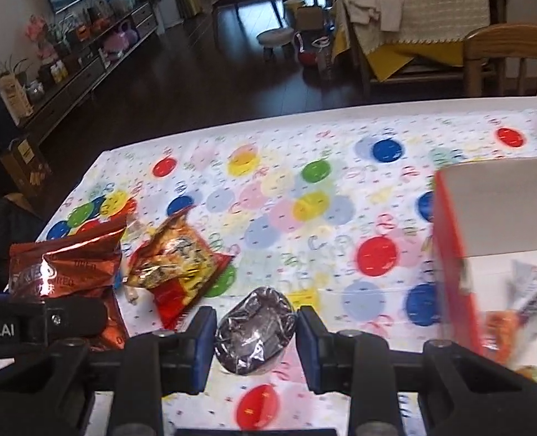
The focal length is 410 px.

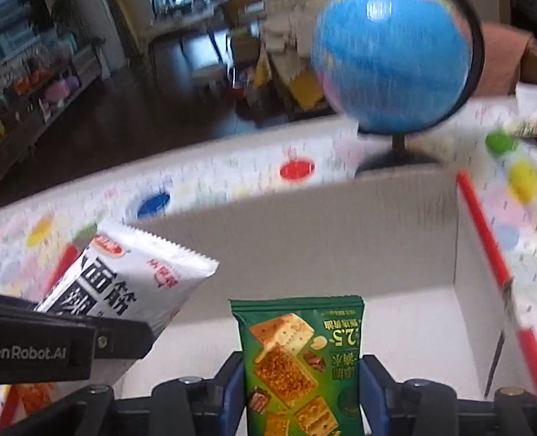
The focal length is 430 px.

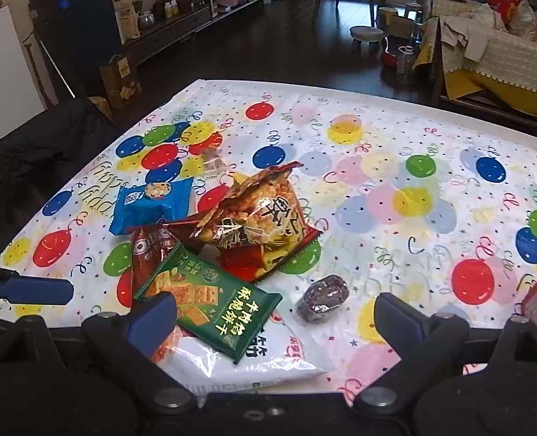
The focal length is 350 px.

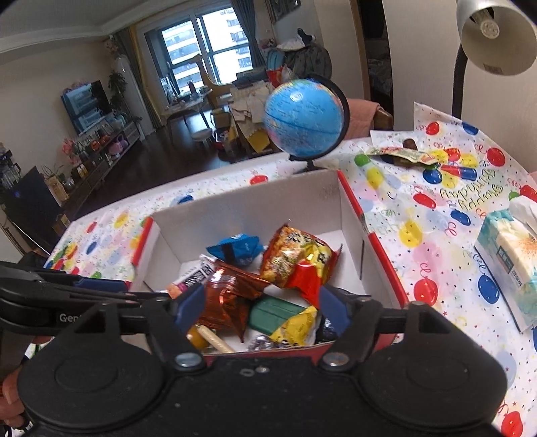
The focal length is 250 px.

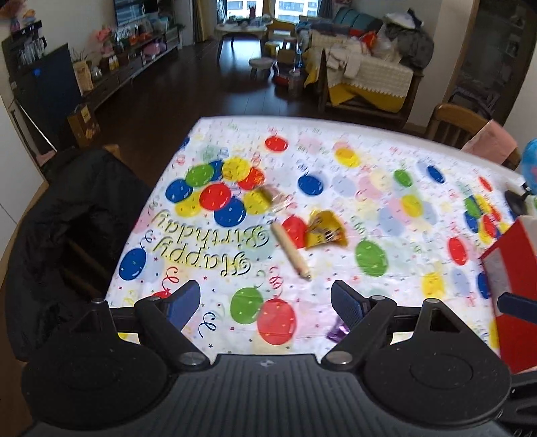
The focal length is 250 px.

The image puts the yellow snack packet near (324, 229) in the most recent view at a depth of 292 mm.
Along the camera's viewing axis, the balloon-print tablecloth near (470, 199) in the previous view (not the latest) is 345 mm out.
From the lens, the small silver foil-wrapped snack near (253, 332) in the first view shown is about 124 mm away.
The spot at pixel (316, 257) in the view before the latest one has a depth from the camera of 288 mm.
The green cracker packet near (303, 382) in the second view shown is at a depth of 119 mm.
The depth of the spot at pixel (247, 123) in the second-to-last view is 1887 mm.
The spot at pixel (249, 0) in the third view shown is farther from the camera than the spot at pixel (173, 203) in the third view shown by 3176 mm.
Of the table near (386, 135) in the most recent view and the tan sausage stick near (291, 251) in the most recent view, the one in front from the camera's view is the tan sausage stick.
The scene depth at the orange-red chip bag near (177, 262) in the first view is 369 mm.
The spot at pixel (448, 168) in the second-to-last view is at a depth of 401 mm.
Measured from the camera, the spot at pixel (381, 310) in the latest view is 86 mm away.
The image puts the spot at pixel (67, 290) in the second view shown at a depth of 184 mm.
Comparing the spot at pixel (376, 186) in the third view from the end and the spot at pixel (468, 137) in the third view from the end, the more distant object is the spot at pixel (468, 137) in the third view from the end.
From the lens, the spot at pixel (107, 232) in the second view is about 208 mm away.
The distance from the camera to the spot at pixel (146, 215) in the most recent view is 324 mm.
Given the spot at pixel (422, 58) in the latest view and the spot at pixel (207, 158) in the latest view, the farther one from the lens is the spot at pixel (422, 58) in the latest view.
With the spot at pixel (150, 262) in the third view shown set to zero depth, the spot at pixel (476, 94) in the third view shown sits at 1416 mm.
